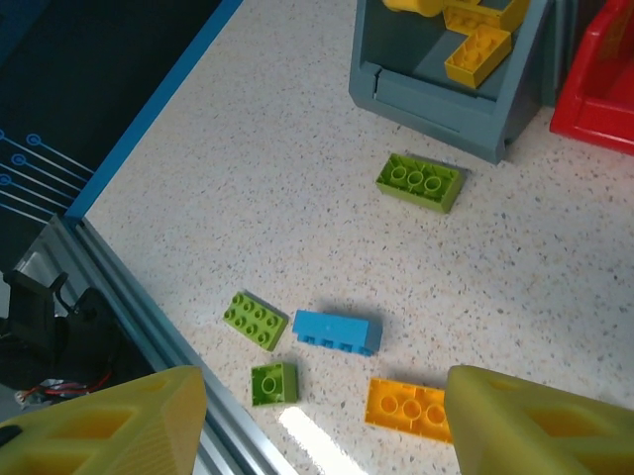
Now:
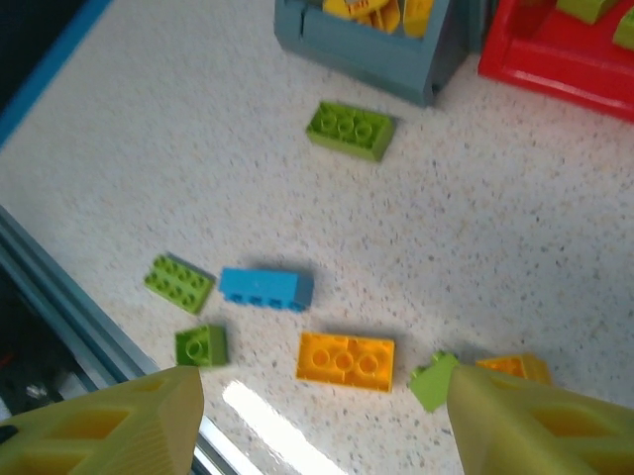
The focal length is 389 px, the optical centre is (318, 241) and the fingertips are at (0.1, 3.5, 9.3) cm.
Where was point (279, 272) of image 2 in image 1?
[350, 317]
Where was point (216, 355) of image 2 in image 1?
[288, 392]
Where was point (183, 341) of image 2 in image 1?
[259, 376]
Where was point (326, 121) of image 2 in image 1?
[396, 173]
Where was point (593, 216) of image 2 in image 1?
out of view
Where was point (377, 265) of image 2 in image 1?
[445, 315]
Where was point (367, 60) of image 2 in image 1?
[438, 119]
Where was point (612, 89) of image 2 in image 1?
out of view
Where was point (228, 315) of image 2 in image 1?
[299, 353]
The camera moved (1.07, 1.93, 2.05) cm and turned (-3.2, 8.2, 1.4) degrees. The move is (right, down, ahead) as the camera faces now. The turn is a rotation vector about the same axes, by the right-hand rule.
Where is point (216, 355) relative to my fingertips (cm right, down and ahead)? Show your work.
Match in image 1: (288, 392)
Lens distortion: small
Corrected for the turn = (288, 392) rotated by (3.2, -8.2, -1.4) degrees = (236, 372)
Shift in x = 236 - 216 = 20 px
Pixels from centre = 236 - 318 = -82 px
Depth = (focal length * move right - pixels from centre * move ahead) / shift = (389 * 1.07 - (-82) * 2.05) / 20 = (416.23 - (-168.1)) / 20 = 584.33 / 20 = 29.2 cm
Right of the camera = (x - centre x) * depth / focal length = (216 - 318) * 29.2 / 389 = -7.7 cm
Down from the camera = (y - centre y) * depth / focal length = (355 - 241) * 29.2 / 389 = 8.6 cm
Offset = (right, down, depth) - fingertips = (-7.7, 8.6, 29.2) - (0.1, 3.5, 9.3) = (-7.8, 5.1, 19.9) cm
Would closing now pinch that exact spot? no
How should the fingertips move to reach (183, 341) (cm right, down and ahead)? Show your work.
Match in image 1: (259, 376)
Lens distortion: small
Corrected for the turn = (259, 376) rotated by (3.2, -8.2, -1.4) degrees = (205, 358)
Shift in x = 205 - 183 = 22 px
Pixels from centre = 205 - 318 = -113 px
Depth = (focal length * move right - pixels from centre * move ahead) / shift = (389 * 1.07 - (-113) * 2.05) / 22 = (416.23 - (-231.65)) / 22 = 647.88 / 22 = 29.4 cm
Right of the camera = (x - centre x) * depth / focal length = (183 - 318) * 29.4 / 389 = -10.2 cm
Down from the camera = (y - centre y) * depth / focal length = (341 - 241) * 29.4 / 389 = 7.6 cm
Offset = (right, down, depth) - fingertips = (-10.2, 7.6, 29.4) - (0.1, 3.5, 9.3) = (-10.3, 4.1, 20.1) cm
Would closing now pinch that exact spot? no
